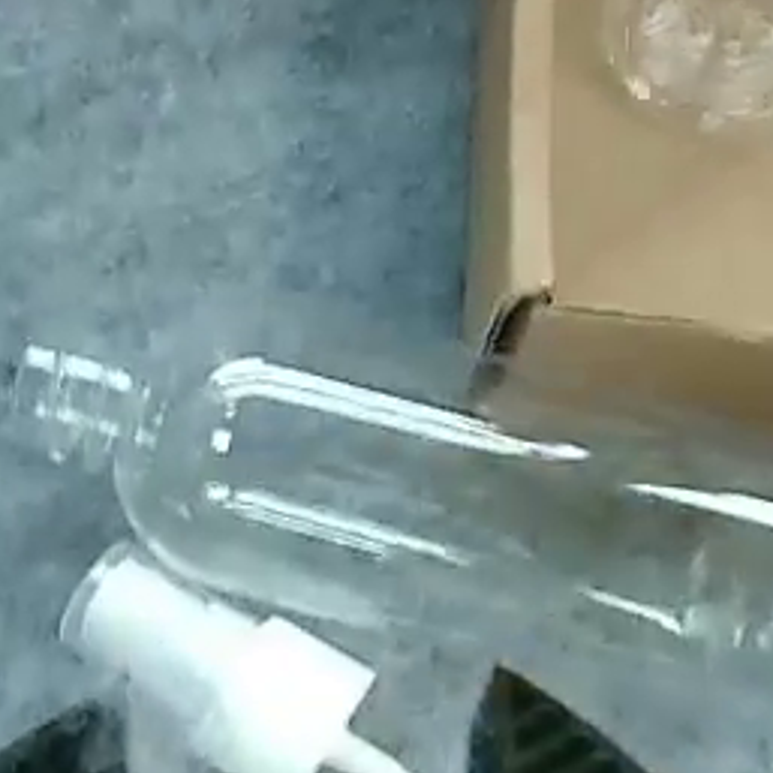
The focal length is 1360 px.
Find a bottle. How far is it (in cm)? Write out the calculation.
Pixel: (362, 500)
Edge pixels: (404, 629), (461, 361)
Apparent span = sqrt((461 - 404)^2 + (629 - 361)^2) = 274 px
Real span: about 4.3 cm
Depth = focal length * real span / apparent span = 1360 * 4.3 / 274 = 21.3 cm
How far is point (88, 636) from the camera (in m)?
0.199
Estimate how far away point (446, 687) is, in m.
0.198
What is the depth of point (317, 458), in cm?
20.8
